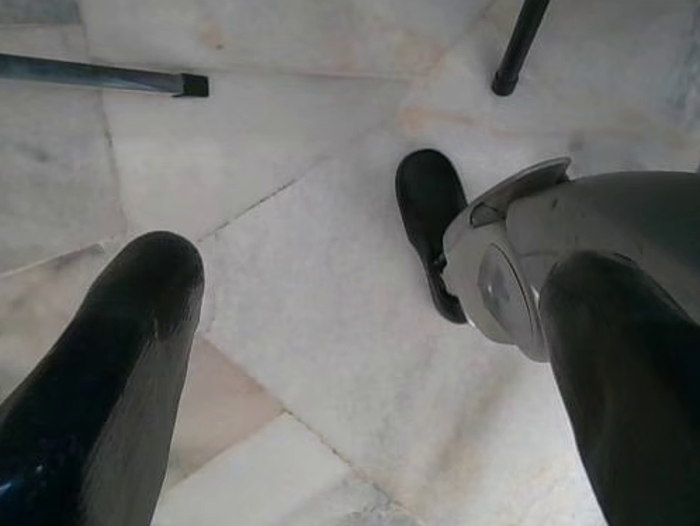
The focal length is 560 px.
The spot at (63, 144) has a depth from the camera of 54.3 cm.
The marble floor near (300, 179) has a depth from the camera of 56.4 cm.
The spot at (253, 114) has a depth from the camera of 55.2 cm.
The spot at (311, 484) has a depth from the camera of 60.6 cm.
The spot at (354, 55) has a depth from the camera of 54.7 cm.
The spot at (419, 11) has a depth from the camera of 54.1 cm.
